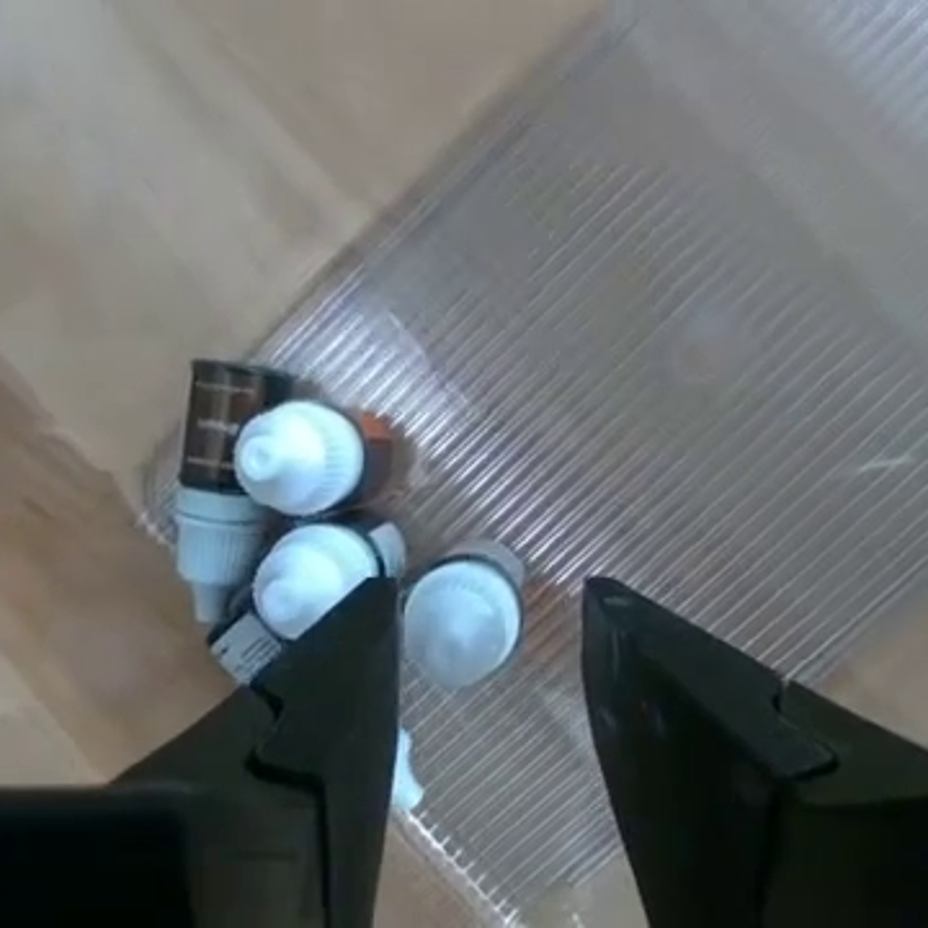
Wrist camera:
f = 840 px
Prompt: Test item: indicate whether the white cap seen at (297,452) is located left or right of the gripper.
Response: Left.

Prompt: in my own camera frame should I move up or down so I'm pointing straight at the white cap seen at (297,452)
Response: Up.

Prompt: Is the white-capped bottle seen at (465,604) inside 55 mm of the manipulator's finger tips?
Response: Yes.

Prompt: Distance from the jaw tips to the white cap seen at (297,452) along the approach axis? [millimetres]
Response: ~28 mm.

